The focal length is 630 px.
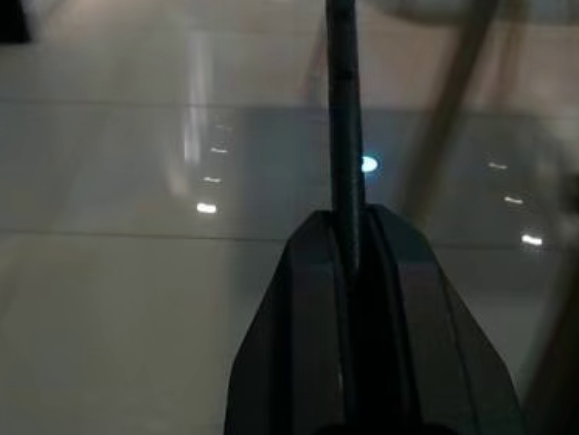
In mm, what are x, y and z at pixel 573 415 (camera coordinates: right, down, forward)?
(193, 134, 444)

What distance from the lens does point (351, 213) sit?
0.096m

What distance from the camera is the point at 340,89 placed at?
9.9 centimetres

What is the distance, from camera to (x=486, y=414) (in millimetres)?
71

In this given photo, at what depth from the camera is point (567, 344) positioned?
0.426 meters

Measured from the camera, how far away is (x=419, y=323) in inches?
3.08

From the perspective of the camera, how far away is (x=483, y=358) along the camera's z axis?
0.253ft

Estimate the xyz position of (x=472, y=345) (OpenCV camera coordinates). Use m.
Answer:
(0.022, 0.015, 0.078)

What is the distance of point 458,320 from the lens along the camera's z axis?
0.081 metres

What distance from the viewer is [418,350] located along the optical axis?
0.075 metres

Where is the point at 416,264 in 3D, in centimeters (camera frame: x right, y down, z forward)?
(1.7, 0.6, 8.6)

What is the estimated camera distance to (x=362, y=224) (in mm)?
96
